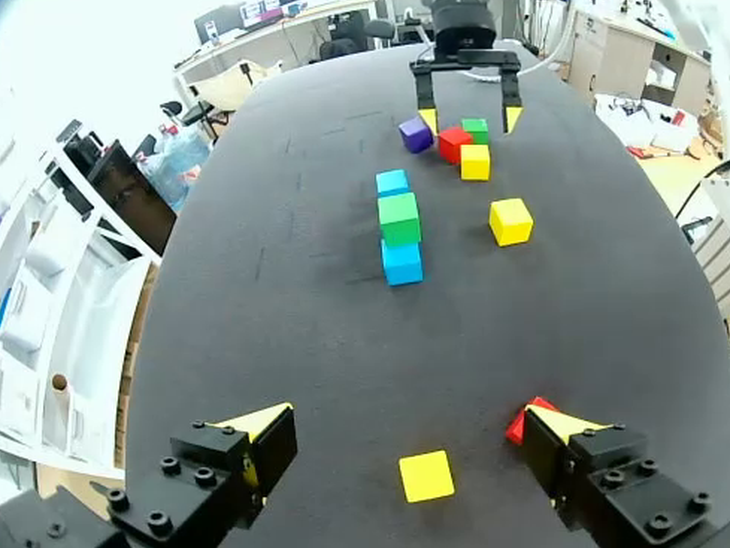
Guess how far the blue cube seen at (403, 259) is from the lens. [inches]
10.0 inches
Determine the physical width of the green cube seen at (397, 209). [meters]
0.031 meters
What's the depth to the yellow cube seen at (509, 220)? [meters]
0.261 meters
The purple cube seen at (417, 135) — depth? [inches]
13.5 inches
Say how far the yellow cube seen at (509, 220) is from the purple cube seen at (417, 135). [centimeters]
17.0 centimeters
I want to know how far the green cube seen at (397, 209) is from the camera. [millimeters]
241 millimeters
